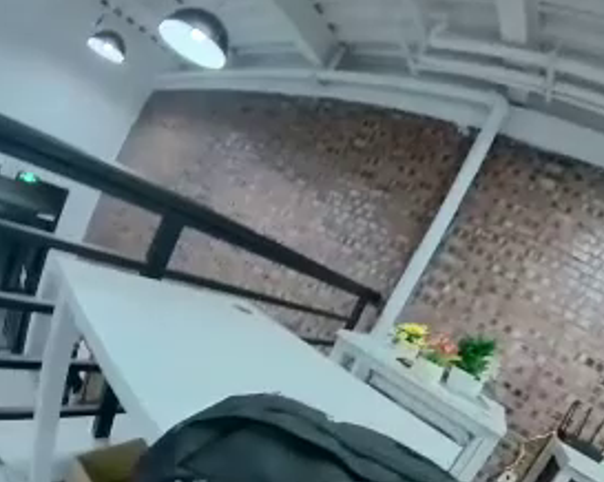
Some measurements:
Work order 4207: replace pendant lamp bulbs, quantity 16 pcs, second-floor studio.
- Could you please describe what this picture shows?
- It is a tilted view of a room with a white table, a dark railing, small potted flowers and plants on a white stand, a brick wall and hanging lamps, with a dark object in the foreground.
- I'd like the distance from the camera to the point at [370, 158].
- 8.8 feet
- For the point at [131, 215] and the point seen at [275, 430], how much farther from the camera is the first?
- 14.7 feet
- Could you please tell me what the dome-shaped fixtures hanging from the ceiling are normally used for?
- They are lamps, normally used to light the room.
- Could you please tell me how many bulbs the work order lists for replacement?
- The work order lists 16 pcs.
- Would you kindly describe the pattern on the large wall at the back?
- It has a brick pattern in mixed reddish-brown, dark and paler tones.
